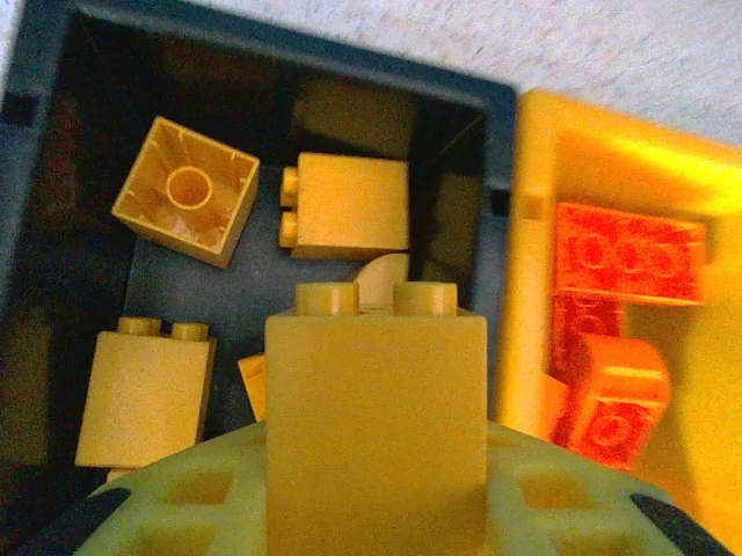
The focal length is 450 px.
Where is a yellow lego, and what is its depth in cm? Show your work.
Location: (346, 202)
Edge pixels: (281, 204), (407, 208)
Span in the image = √((407 − 281)² + (208 − 204)²) = 126 px
Actual span ≈ 4.6 cm
Depth = focal length × actual span ÷ span in the image = 450 × 4.6 ÷ 126 = 16.4 cm
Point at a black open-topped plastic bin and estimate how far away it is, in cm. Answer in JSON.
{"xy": [99, 68], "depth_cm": 11.4}
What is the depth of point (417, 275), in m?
0.152
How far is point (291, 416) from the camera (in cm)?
6.4
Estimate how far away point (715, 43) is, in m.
0.250
